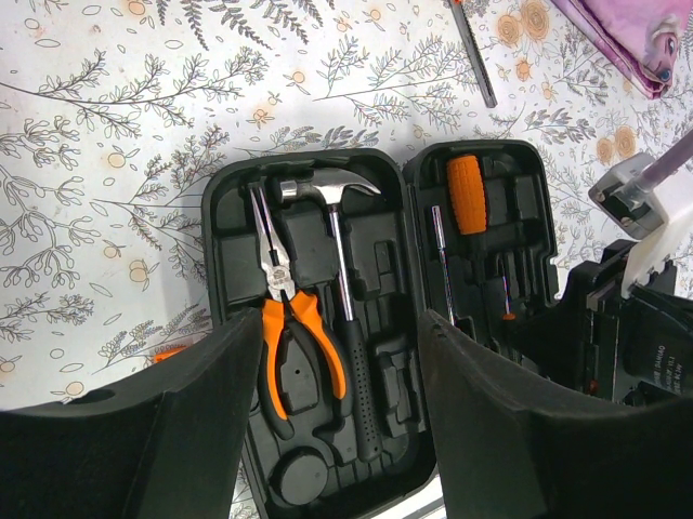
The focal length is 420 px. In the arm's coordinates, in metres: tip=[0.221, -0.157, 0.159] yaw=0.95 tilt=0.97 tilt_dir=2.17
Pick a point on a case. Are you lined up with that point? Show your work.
Case: pixel (395, 269)
Going straight down, the gripper lands at: (251, 296)
Offset right in the picture ≈ 0.107 m
Offset up in the picture ≈ 0.017 m
Picture right, in the arm's axes = (cos(yaw), sin(yaw)) = (cos(0.95), sin(0.95)) = (0.582, 0.813)
Picture up, in the arm's axes = (-sin(yaw), cos(yaw)) = (-0.813, 0.582)
Move = offset right × picture right + offset up × picture up = 0.107 × (0.582, 0.813) + 0.017 × (-0.813, 0.582) = (0.048, 0.097) m
New position = tip + move = (0.221, -0.157) + (0.048, 0.097) = (0.269, -0.060) m
Length of the move = √(0.048² + 0.097²) = 0.108 m
Lined up (within 0.02 m)? 0.108 ≥ 0.02, so no
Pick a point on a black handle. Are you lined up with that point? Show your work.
Black handle: pixel (369, 442)
Going straight down, the gripper lands at: (251, 296)
Offset right in the picture ≈ 0.089 m
Offset up in the picture ≈ -0.109 m
Picture right, in the arm's axes = (cos(yaw), sin(yaw)) = (cos(0.95), sin(0.95)) = (0.582, 0.813)
Picture up, in the arm's axes = (-sin(yaw), cos(yaw)) = (-0.813, 0.582)
Move = offset right × picture right + offset up × picture up = 0.089 × (0.582, 0.813) + (-0.109) × (-0.813, 0.582) = (0.140, 0.009) m
New position = tip + move = (0.221, -0.157) + (0.140, 0.009) = (0.361, -0.148) m
Length of the move = √(0.140² + 0.009²) = 0.140 m
Lined up (within 0.02 m)? 0.140 ≥ 0.02, so no
